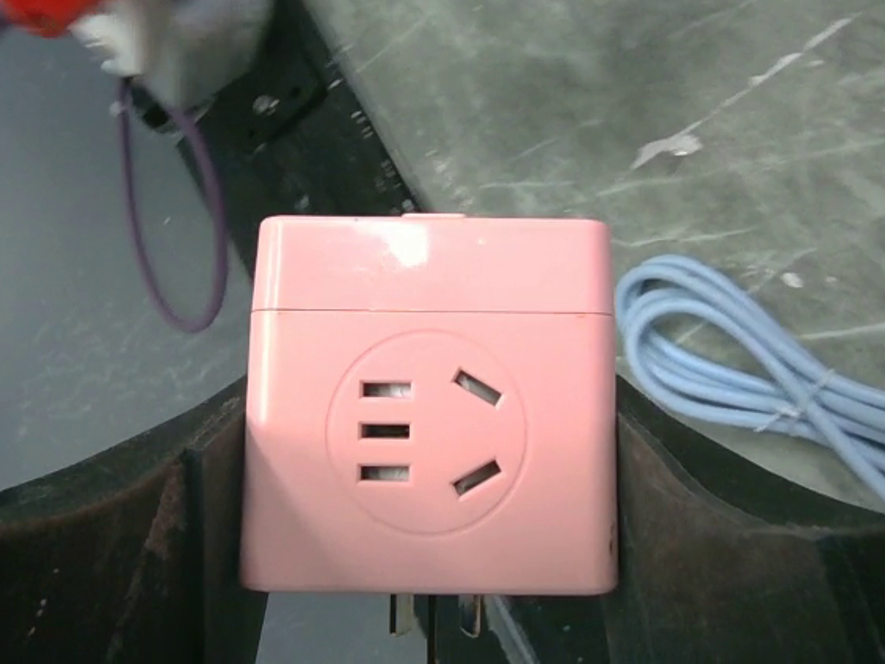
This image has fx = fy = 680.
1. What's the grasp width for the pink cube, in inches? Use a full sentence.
The pink cube is roughly 2.3 inches across.
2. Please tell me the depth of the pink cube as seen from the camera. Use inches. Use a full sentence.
Looking through the camera, the pink cube is about 4.2 inches away.
